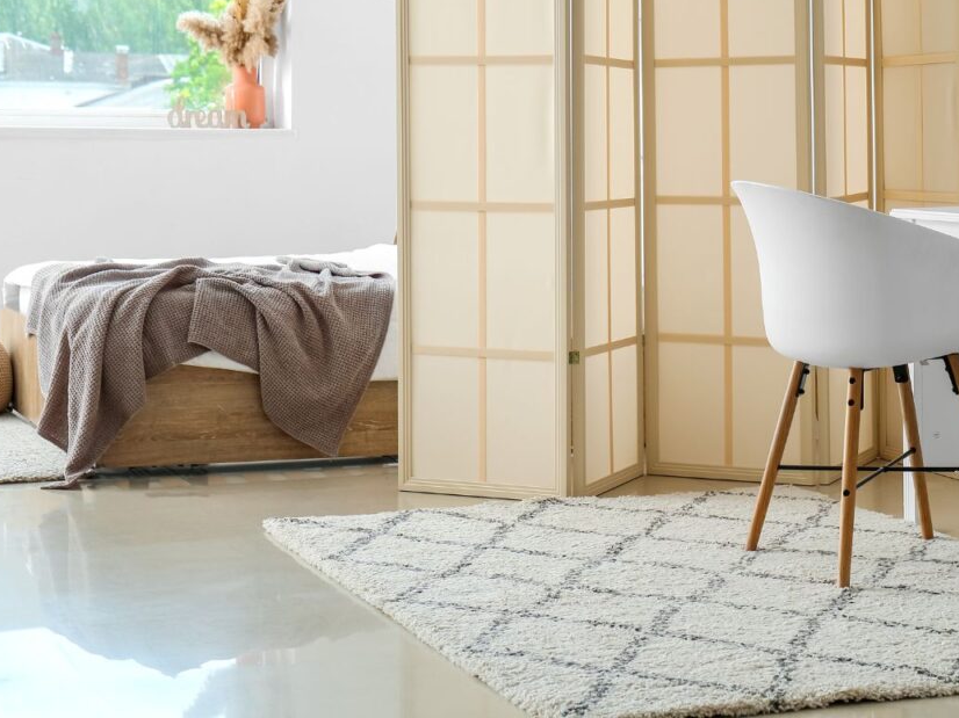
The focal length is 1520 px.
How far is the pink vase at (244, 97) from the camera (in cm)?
669.9
